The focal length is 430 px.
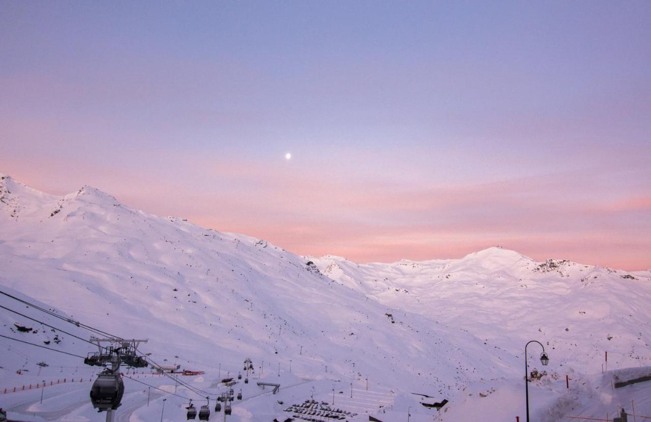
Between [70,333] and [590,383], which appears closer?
[590,383]

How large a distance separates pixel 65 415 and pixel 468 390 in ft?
124

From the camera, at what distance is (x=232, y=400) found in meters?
58.3

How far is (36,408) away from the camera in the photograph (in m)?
41.0

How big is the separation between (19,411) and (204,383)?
27.3 metres

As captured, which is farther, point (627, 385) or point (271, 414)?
point (271, 414)

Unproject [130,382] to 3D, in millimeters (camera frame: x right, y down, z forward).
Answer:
(-26155, 23078, 57844)

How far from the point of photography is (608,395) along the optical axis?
34750 millimetres

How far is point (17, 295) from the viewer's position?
256 ft

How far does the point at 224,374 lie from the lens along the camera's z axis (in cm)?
7100

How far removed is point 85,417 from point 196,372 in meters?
28.8

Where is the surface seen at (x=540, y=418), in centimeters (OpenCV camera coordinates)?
(1498, 1445, 2992)

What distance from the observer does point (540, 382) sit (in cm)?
3691

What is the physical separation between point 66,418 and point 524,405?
39.4 m

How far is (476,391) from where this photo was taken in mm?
37875

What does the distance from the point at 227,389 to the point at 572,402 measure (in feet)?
150

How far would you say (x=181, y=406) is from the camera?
51250 mm

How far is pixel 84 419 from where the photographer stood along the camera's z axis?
40125 mm

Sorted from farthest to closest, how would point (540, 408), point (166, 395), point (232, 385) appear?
point (232, 385), point (166, 395), point (540, 408)

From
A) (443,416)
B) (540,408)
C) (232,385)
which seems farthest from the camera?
(232,385)

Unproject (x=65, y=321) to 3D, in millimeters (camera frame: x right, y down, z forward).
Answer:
(-45110, 19219, 74750)

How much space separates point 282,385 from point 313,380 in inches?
339

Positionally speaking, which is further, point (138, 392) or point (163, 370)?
point (163, 370)
